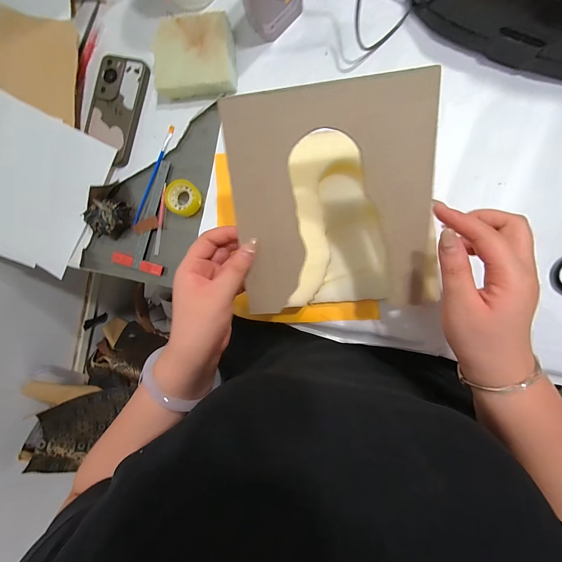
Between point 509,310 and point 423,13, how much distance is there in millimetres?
401

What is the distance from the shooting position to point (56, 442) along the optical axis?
0.726m

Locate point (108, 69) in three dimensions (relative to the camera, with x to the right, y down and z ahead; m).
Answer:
(-0.266, -0.326, 0.426)

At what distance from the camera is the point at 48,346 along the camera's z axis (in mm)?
715

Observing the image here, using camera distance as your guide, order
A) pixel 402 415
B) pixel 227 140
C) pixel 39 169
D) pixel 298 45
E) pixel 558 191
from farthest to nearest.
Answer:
pixel 39 169, pixel 298 45, pixel 558 191, pixel 227 140, pixel 402 415

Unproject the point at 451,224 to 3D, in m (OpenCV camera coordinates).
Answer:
(0.151, -0.050, 0.244)

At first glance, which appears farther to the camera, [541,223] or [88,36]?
[88,36]

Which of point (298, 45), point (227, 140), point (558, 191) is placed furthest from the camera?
point (298, 45)

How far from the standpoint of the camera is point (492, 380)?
23.4 centimetres

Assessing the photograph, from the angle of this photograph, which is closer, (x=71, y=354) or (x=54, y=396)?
(x=54, y=396)

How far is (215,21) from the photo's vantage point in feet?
1.260

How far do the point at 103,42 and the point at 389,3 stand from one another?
0.437 m

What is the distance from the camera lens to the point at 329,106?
235mm

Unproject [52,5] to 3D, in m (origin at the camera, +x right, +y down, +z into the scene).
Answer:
(-0.405, -0.487, 0.489)

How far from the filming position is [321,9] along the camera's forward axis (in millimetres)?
391

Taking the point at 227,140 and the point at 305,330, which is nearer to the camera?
the point at 227,140

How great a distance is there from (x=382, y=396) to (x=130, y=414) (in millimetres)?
263

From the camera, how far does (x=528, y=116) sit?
1.158 feet

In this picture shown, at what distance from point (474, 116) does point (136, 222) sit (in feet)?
1.632

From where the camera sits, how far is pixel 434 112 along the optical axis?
22.9cm

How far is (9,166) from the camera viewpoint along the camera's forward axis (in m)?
0.487

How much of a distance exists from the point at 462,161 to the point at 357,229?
167 mm

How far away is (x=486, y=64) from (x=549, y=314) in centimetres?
33.5
